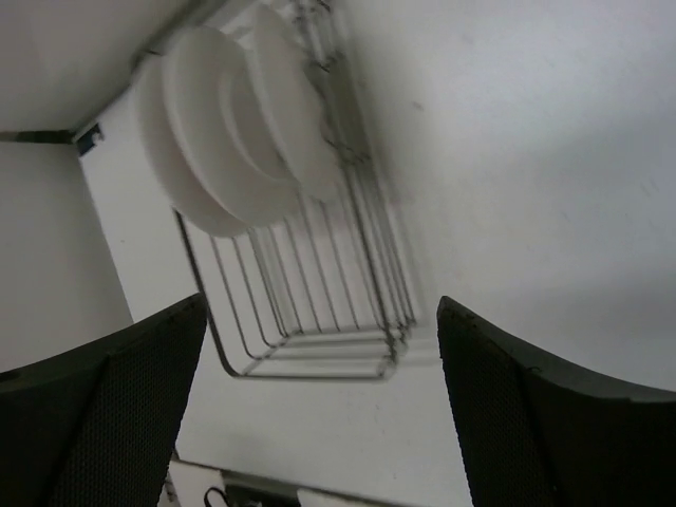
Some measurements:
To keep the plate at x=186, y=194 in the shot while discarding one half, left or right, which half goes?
Right.

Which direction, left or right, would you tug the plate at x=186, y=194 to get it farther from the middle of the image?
Left.

